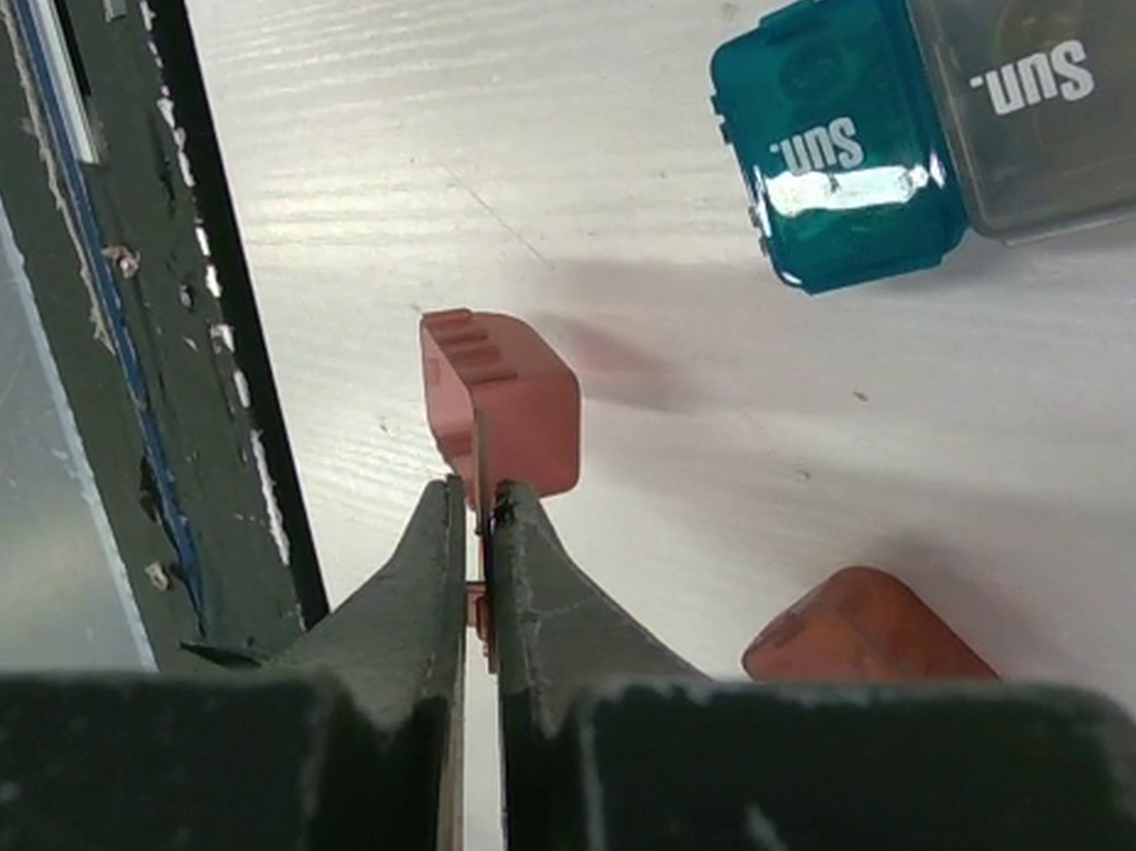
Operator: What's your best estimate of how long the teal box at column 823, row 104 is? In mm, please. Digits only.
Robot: 40
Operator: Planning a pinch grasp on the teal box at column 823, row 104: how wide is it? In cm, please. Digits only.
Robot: 2.8
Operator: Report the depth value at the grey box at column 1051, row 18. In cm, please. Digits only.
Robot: 11.3
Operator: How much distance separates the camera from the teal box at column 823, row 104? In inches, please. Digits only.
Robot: 5.2
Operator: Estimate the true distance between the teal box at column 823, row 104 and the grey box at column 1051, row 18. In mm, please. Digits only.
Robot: 29
